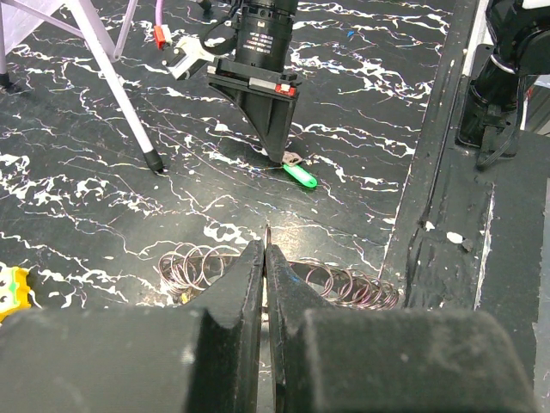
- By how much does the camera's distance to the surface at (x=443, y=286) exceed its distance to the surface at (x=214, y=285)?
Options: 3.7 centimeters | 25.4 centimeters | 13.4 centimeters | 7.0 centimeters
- 25.4 centimeters
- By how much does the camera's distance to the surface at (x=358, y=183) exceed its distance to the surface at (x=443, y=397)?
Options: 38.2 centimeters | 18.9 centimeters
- 38.2 centimeters
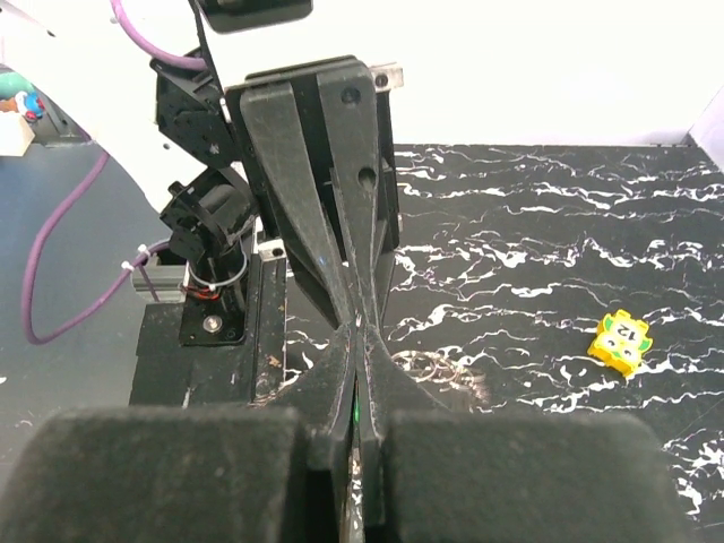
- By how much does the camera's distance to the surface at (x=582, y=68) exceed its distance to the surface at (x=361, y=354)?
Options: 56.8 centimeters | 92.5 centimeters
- 56.8 centimeters
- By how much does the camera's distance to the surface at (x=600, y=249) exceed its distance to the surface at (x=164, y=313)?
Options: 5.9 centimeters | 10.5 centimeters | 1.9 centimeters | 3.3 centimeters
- 10.5 centimeters
